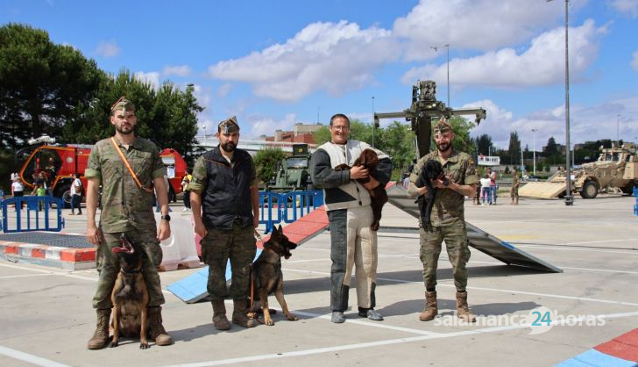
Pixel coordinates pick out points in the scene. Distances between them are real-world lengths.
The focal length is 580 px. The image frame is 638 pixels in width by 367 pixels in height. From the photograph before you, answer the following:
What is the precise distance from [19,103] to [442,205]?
140ft

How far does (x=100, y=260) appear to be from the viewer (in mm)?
4980

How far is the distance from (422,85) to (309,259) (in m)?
12.9

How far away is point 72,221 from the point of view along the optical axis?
20.0 metres

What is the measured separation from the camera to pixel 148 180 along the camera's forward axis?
5035 mm

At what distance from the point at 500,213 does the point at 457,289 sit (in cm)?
1720

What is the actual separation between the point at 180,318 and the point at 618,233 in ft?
39.6

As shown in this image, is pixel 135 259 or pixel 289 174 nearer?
pixel 135 259

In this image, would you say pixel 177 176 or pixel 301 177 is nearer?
pixel 301 177

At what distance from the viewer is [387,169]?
19.2 ft

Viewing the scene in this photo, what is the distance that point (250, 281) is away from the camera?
584 centimetres

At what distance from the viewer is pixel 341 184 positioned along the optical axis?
5691 mm

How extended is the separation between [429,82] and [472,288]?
15.1 meters

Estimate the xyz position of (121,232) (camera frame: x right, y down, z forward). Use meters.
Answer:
(-1.65, 0.41, 4.86)

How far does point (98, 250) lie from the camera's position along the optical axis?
4984mm

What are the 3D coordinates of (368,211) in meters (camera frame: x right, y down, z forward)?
(0.50, 0.28, 5.86)

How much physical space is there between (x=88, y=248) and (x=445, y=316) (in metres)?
6.70

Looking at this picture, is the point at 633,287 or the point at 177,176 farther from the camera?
the point at 177,176

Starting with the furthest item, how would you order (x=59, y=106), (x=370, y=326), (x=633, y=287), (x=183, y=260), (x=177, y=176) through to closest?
(x=59, y=106) → (x=177, y=176) → (x=183, y=260) → (x=633, y=287) → (x=370, y=326)

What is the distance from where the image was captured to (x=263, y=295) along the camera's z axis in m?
5.77

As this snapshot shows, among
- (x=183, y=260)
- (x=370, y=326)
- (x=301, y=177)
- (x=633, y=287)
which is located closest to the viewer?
(x=370, y=326)

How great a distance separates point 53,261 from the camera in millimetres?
9719

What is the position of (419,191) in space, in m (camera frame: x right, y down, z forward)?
(1.00, 0.08, 5.83)
